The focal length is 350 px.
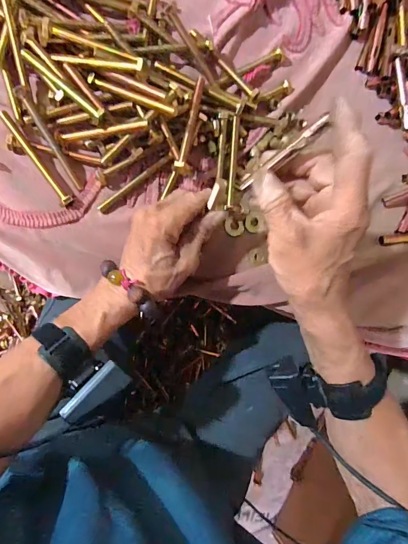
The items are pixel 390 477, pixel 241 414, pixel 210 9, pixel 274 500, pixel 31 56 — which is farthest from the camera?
pixel 274 500

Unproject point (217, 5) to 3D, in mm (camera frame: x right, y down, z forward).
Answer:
(14, -310, 434)

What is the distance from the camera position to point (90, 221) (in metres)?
0.382

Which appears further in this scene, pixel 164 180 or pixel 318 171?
pixel 164 180

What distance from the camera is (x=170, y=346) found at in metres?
0.727

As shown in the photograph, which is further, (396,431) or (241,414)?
(241,414)

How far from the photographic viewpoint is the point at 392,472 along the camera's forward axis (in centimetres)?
31.0

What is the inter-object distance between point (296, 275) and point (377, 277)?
0.771ft

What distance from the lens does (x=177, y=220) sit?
33.3 centimetres

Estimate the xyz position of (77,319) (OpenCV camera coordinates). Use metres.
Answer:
(-0.122, 0.047, 0.327)

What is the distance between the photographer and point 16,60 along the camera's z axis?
1.164ft

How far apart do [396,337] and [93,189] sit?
1.404ft

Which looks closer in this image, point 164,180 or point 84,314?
point 84,314

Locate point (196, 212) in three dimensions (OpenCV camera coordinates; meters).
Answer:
(-0.009, -0.056, 0.343)

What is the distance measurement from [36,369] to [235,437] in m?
0.318

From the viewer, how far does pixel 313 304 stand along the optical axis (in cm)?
28.1

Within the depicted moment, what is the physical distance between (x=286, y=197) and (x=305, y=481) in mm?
883

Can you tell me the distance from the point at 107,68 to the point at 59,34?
2.26 inches

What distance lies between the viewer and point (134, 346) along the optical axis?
698 millimetres

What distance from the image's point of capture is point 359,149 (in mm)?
253

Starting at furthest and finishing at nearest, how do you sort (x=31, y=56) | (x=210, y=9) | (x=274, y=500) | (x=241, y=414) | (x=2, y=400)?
(x=274, y=500) → (x=241, y=414) → (x=210, y=9) → (x=31, y=56) → (x=2, y=400)

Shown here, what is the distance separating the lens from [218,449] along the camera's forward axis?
493mm

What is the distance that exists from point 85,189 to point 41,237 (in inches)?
2.78
